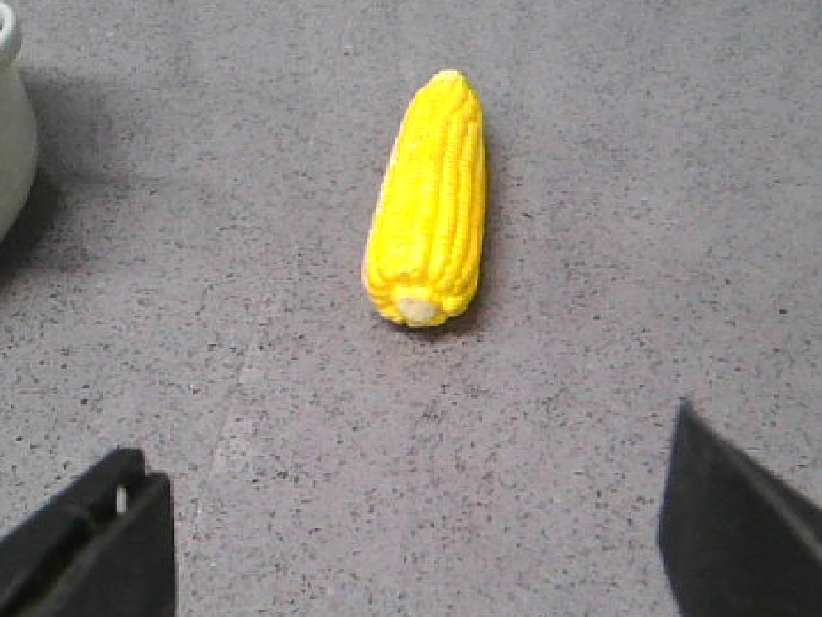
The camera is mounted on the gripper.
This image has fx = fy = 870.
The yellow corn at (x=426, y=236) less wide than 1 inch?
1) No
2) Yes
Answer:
1
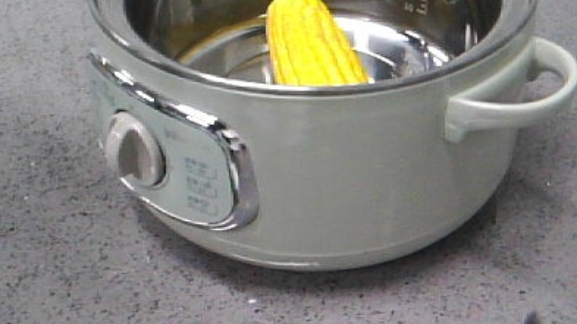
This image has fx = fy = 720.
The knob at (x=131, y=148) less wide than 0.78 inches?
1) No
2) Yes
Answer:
1
